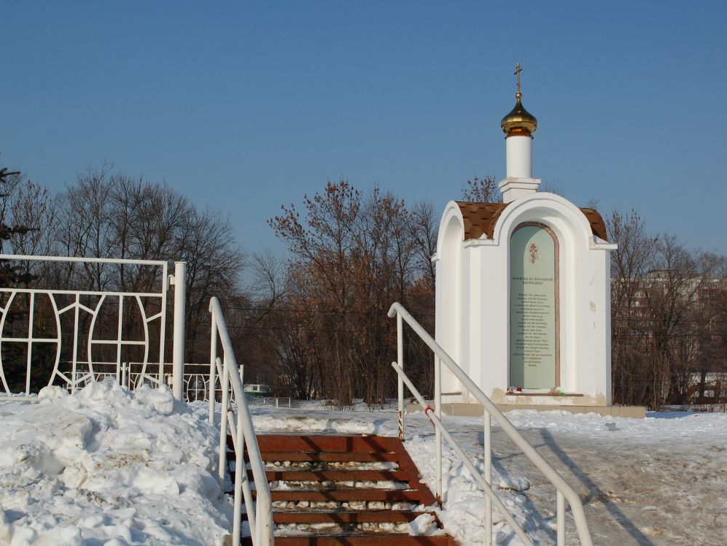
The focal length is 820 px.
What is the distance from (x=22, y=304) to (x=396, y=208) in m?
16.0

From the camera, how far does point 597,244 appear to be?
12218 mm

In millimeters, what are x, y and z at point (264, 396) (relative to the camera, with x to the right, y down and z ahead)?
(-3849, 4796, 31805)

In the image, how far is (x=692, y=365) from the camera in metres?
34.8

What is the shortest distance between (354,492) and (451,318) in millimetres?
7322

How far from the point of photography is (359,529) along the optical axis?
5.35 meters

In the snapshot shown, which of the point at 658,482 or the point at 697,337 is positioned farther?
the point at 697,337

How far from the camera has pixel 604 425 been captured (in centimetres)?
925

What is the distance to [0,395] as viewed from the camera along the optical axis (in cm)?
681

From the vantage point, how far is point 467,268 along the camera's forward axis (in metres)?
12.1

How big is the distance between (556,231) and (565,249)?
0.98ft

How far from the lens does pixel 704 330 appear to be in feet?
120

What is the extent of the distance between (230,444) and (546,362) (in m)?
6.96

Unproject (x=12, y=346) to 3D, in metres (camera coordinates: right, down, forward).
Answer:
(-8.34, 1.74, 19.39)

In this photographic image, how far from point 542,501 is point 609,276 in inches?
279

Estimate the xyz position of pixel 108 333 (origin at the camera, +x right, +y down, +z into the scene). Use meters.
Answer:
(-10.44, 2.49, 33.44)

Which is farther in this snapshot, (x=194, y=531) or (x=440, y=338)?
(x=440, y=338)

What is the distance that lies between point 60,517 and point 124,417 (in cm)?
119

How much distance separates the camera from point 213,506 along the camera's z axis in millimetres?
5030

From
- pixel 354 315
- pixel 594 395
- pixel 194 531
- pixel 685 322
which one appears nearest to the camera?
pixel 194 531

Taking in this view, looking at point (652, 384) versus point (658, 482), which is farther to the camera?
point (652, 384)

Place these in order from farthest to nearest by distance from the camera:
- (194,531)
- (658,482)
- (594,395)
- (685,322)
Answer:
(685,322) → (594,395) → (658,482) → (194,531)

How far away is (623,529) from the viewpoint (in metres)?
5.41
